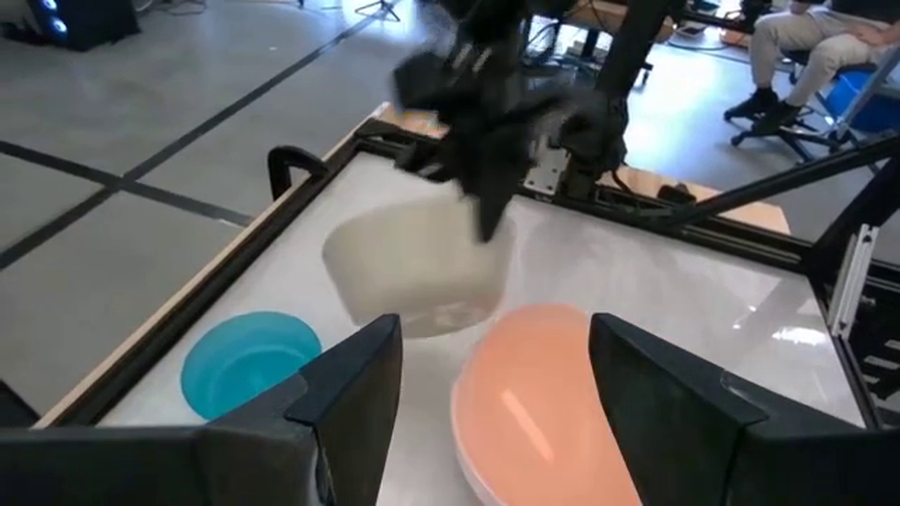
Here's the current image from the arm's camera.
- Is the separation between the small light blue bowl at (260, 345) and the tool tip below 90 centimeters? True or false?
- True.
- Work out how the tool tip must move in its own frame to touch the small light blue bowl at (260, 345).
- 20.0 centimeters to the left, 17.6 centimeters down, 29.0 centimeters forward.
